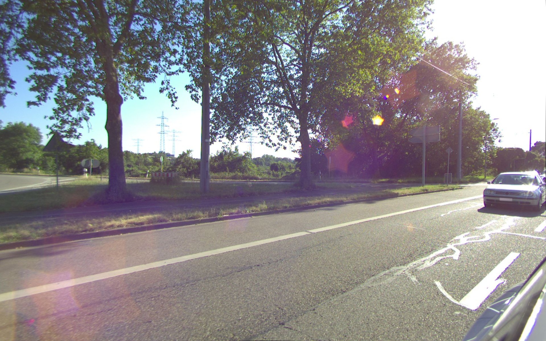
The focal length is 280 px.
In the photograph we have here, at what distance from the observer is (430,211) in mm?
9816

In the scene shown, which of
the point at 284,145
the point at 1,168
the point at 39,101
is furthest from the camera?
the point at 1,168

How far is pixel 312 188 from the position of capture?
17498 mm

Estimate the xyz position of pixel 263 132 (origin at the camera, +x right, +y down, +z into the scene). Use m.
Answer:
(-0.45, -2.60, 22.19)

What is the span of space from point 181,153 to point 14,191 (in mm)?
27177

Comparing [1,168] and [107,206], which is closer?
[107,206]

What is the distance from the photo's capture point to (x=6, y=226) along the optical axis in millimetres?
5999

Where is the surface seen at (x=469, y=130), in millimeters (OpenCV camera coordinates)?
(30476, -5401, 42867)

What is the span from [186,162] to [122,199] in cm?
3315

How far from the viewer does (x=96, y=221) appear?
662cm

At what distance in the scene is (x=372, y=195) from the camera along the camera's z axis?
1360cm

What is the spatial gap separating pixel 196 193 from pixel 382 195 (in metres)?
9.12

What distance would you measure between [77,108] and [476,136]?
44.4 m

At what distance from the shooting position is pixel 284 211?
31.1 feet

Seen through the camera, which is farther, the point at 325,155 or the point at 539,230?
the point at 325,155

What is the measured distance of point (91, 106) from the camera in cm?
1238

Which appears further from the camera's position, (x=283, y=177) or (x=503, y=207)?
(x=283, y=177)

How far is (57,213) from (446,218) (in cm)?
1146

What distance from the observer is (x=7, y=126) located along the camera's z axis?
55406mm

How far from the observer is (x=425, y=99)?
3297cm

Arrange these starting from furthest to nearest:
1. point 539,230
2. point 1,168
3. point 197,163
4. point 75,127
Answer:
point 1,168 → point 197,163 → point 75,127 → point 539,230

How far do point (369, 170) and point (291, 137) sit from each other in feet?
88.1

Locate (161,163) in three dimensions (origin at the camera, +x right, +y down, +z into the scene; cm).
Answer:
(-1323, -46, 3457)
